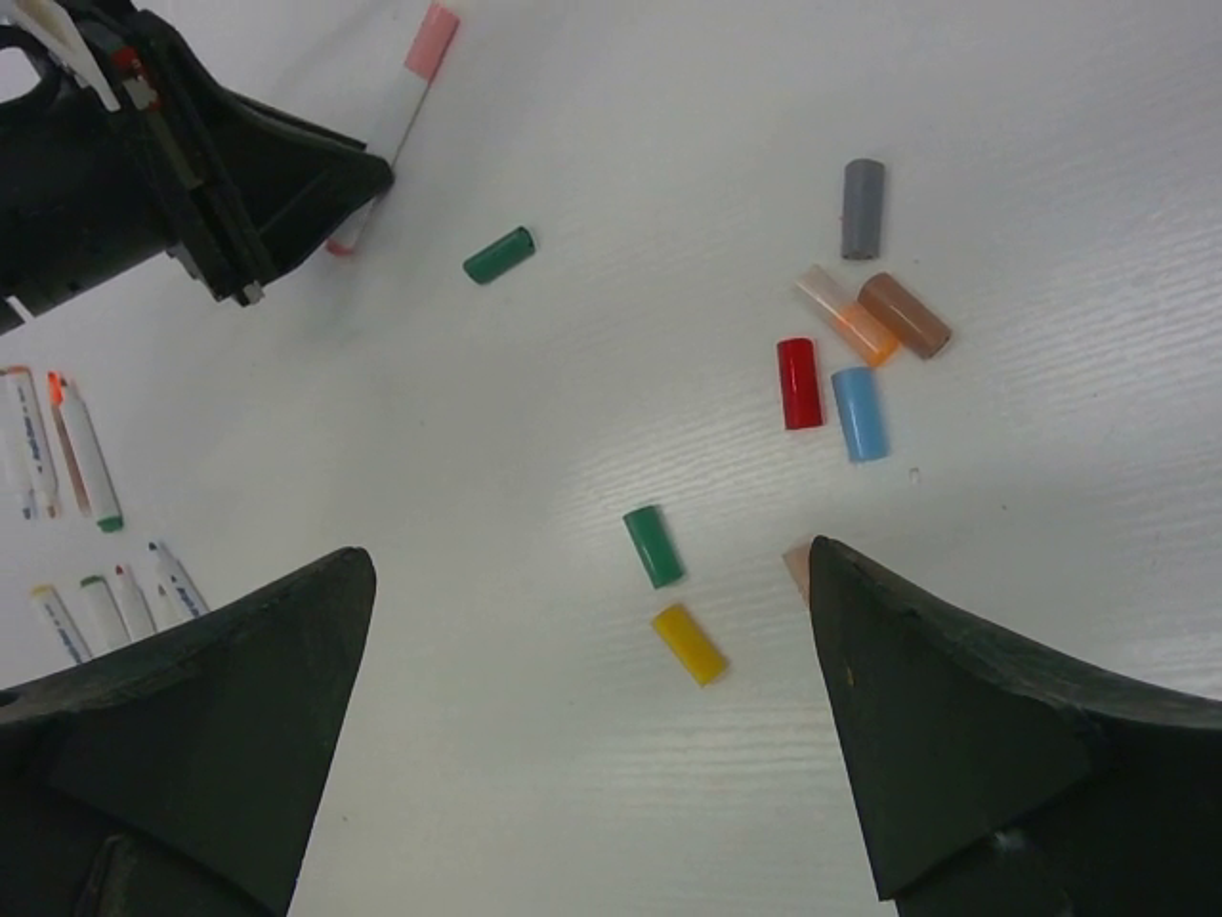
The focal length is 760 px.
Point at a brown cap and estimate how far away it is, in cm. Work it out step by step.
Location: (902, 314)
Edge pixels: (866, 282), (942, 349)
Span in the image = sqrt((942 - 866)**2 + (349 - 282)**2) = 101 px
Real span ~ 3.2 cm
Depth = focal length * real span / span in the image = 760 * 3.2 / 101 = 24.1 cm
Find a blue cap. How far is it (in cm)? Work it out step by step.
Location: (854, 386)
Edge pixels: (850, 368), (870, 460)
Span in the image = sqrt((870 - 850)**2 + (460 - 368)**2) = 94 px
Real span ~ 3.0 cm
Depth = focal length * real span / span in the image = 760 * 3.0 / 94 = 24.3 cm
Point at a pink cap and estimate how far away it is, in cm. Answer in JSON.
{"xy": [440, 27], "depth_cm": 33.1}
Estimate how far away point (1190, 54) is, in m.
0.208
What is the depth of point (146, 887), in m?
0.078
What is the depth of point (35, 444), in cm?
51.6
